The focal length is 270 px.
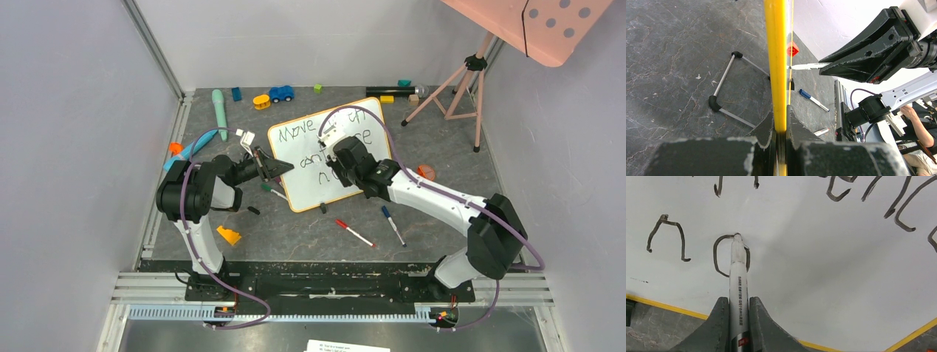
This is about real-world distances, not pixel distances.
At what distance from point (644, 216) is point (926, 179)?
6.42 inches

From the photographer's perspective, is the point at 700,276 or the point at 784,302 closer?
the point at 700,276

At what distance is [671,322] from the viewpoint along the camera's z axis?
10.03 inches

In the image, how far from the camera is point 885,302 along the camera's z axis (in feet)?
0.735

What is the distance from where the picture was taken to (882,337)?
0.259 meters

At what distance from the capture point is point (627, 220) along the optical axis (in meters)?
0.167

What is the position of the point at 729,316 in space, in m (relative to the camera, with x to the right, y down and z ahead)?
(-0.021, 0.021, 0.108)

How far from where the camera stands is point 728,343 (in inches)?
3.23

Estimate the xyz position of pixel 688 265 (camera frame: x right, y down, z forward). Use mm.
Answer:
(-70, 1, 196)

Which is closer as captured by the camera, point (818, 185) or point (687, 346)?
point (687, 346)

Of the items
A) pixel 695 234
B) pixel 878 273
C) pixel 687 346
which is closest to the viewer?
pixel 687 346

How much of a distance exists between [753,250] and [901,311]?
0.133m

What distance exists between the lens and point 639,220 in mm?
166

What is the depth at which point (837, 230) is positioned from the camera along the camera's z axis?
0.175 meters

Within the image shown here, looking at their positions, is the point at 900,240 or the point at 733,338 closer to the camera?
the point at 733,338

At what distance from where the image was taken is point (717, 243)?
181mm

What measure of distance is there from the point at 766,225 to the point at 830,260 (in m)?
0.052

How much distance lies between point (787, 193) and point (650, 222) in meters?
0.090

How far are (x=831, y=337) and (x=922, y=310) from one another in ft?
0.258

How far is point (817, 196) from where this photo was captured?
158mm

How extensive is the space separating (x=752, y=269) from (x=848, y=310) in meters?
0.090

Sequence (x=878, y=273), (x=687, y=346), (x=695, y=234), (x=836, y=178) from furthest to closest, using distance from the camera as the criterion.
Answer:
(x=878, y=273) > (x=695, y=234) > (x=836, y=178) > (x=687, y=346)

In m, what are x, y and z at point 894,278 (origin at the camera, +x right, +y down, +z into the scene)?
(0.079, 0.011, 0.205)
